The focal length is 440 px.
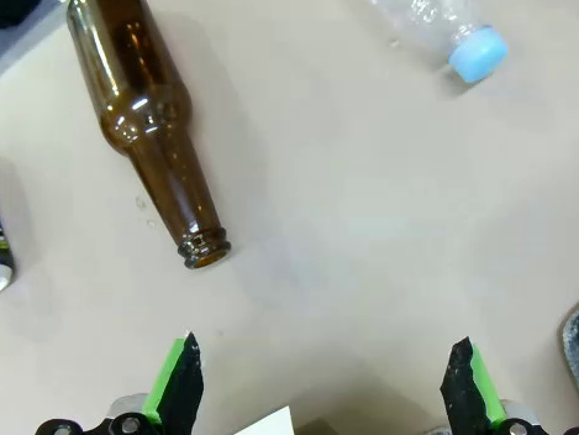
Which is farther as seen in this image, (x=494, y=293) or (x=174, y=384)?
(x=494, y=293)

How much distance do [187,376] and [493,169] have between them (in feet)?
0.638

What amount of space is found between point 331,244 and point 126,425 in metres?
0.163

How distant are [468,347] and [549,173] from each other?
5.98 inches

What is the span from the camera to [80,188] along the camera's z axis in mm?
273

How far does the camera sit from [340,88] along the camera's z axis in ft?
0.831

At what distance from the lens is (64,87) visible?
11.45 inches

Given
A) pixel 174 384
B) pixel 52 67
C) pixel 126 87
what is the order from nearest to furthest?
pixel 174 384, pixel 126 87, pixel 52 67

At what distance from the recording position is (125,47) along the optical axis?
220 millimetres

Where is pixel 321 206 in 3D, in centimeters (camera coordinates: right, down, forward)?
(1.7, -0.6, 24.3)

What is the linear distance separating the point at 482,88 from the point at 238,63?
147 millimetres

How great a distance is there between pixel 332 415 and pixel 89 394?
0.498 feet

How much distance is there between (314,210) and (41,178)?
0.631ft

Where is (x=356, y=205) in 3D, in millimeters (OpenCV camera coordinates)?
(36, -7, 240)

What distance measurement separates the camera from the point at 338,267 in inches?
9.26

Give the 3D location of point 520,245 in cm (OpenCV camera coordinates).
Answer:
(12.6, 1.3, 22.2)

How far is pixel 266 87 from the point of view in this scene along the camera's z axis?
0.261 meters

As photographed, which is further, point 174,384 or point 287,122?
point 287,122

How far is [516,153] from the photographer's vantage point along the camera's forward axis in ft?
0.755

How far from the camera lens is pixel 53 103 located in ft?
0.952

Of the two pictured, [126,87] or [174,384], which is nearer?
[174,384]

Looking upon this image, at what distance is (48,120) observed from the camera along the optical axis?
28.8cm

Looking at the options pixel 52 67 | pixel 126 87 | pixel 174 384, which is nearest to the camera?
pixel 174 384
